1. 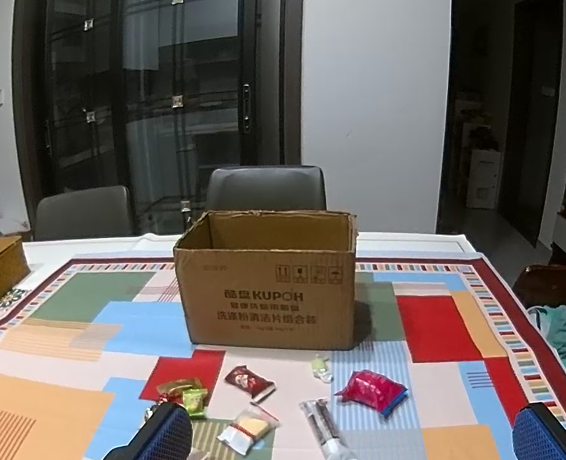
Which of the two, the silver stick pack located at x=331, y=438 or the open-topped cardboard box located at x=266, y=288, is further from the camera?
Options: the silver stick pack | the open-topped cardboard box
the open-topped cardboard box

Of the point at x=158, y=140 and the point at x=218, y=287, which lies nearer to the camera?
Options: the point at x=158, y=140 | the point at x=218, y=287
the point at x=218, y=287

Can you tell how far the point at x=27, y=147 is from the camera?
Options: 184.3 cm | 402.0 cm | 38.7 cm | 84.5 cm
184.3 cm

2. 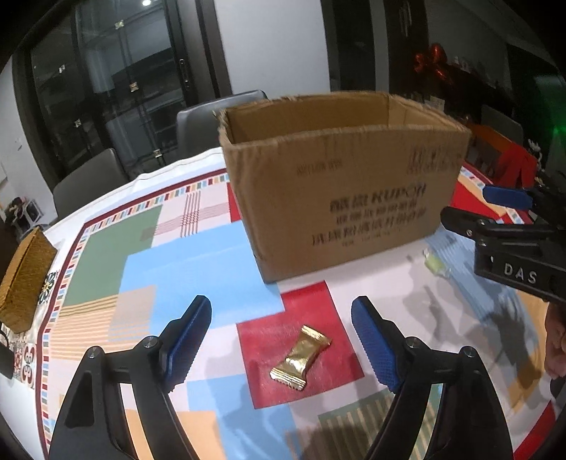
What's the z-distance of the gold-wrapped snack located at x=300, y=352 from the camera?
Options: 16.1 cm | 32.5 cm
16.1 cm

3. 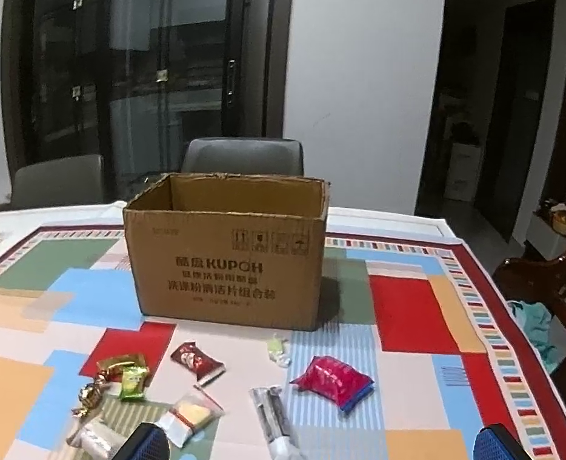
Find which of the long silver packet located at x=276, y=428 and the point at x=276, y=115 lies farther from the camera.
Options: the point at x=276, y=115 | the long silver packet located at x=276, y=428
the point at x=276, y=115

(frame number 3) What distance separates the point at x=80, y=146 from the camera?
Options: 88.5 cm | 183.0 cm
183.0 cm

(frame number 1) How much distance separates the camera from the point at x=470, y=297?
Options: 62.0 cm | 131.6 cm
62.0 cm

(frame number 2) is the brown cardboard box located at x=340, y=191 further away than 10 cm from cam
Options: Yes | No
Yes

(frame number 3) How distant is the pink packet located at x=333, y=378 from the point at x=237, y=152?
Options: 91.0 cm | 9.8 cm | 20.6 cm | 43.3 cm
91.0 cm

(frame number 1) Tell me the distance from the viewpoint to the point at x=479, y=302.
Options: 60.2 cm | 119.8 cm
60.2 cm

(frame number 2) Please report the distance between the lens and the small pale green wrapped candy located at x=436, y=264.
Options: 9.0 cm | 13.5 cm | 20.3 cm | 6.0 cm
20.3 cm

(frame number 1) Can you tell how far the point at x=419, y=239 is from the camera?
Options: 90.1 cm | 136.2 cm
90.1 cm

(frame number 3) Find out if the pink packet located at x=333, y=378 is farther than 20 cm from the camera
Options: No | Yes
Yes

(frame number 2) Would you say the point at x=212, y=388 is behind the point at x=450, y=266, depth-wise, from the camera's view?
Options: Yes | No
No

